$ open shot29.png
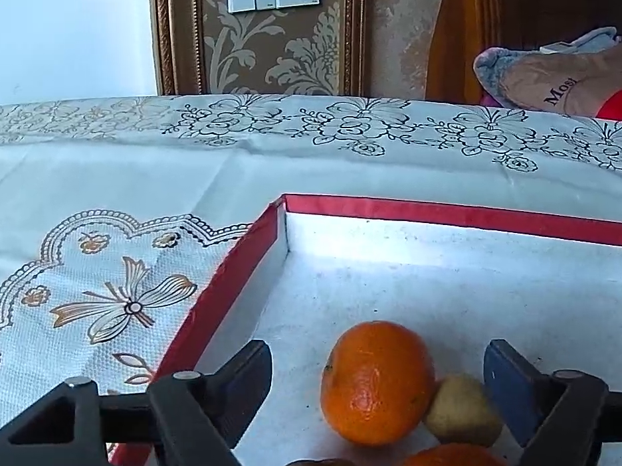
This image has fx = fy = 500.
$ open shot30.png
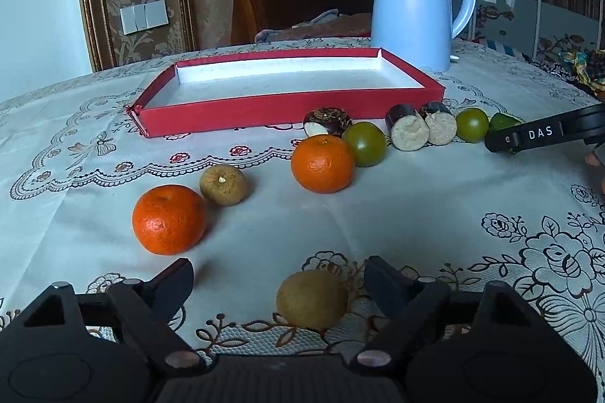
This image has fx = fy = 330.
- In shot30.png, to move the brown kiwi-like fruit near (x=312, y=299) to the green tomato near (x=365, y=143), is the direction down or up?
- up
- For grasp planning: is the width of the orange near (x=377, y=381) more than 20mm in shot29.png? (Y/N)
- Y
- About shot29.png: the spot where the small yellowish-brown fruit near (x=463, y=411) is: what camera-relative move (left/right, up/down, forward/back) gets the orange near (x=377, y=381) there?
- right 29mm, then down 13mm, then forward 5mm
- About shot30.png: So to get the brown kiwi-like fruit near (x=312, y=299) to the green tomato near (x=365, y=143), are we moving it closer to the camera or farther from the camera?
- farther
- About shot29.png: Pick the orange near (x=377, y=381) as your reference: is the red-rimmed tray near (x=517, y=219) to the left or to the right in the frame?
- right
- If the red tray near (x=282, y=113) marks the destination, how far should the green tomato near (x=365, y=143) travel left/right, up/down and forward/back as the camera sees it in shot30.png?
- left 61mm, then up 38mm, then forward 71mm
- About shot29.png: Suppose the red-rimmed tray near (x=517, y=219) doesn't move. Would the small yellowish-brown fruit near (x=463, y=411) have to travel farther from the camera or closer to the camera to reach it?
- farther
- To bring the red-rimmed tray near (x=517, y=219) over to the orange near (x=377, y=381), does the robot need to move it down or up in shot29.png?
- down
